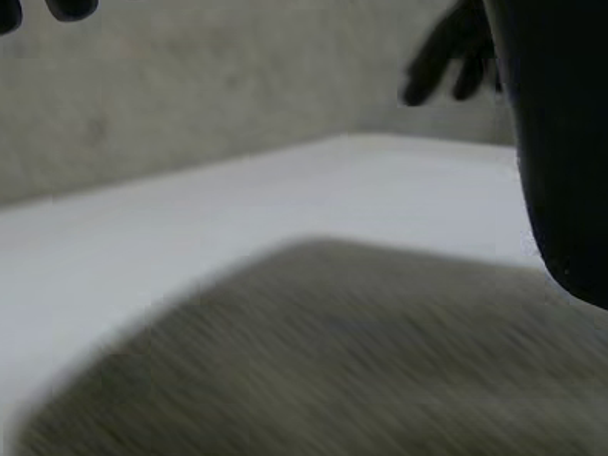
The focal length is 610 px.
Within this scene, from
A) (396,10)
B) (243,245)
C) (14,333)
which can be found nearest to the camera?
(14,333)

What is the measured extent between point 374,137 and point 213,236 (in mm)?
442

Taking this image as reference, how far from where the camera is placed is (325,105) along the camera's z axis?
916 mm

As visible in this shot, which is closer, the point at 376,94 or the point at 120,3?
the point at 120,3

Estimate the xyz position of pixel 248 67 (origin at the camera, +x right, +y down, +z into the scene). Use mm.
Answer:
(-76, -219, 808)

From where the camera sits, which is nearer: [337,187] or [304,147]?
[337,187]

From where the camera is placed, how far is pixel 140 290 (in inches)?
17.13

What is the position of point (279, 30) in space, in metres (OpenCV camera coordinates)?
(-0.035, -0.278, 0.831)

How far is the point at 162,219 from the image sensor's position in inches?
23.27

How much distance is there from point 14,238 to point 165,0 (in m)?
0.34

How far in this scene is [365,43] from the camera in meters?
0.95

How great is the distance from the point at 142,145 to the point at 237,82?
163 mm

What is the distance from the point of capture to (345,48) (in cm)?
92.2

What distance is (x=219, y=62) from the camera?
776 millimetres

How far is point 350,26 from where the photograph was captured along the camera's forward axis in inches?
36.13

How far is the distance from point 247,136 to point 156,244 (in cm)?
33.8

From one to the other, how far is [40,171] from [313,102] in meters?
0.42

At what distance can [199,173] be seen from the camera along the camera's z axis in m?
0.76

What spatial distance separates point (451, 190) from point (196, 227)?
0.29 meters

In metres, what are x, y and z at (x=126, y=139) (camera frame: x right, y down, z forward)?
(-0.214, -0.107, 0.711)

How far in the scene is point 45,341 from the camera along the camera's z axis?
36.7 cm

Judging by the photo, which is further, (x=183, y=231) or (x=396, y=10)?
(x=396, y=10)

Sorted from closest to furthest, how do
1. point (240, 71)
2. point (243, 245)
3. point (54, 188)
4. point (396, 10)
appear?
1. point (243, 245)
2. point (54, 188)
3. point (240, 71)
4. point (396, 10)
